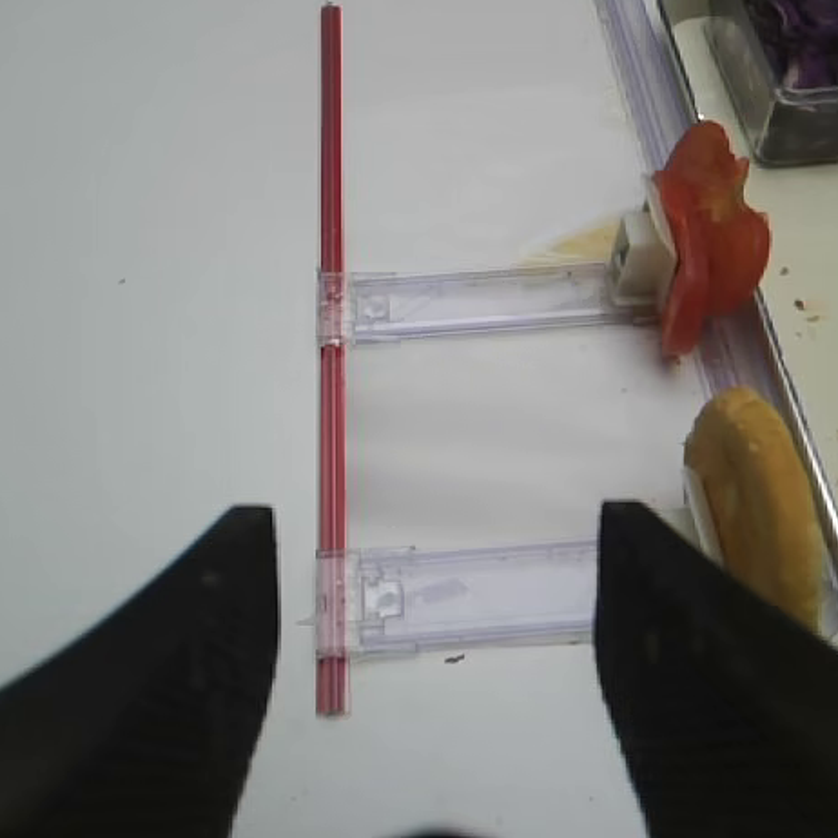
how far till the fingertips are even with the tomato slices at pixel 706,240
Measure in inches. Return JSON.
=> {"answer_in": 10}
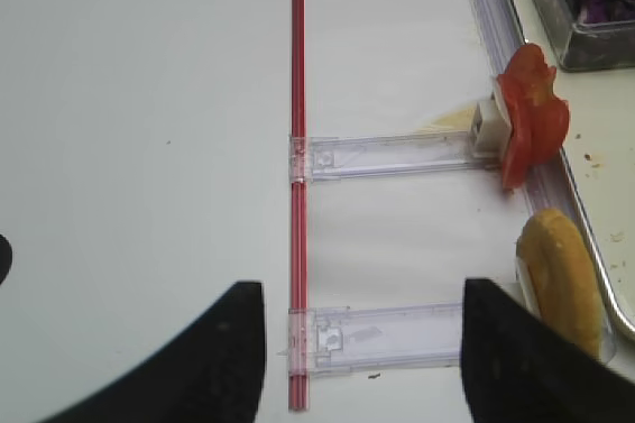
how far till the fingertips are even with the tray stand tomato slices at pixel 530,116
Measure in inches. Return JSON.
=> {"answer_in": 10}
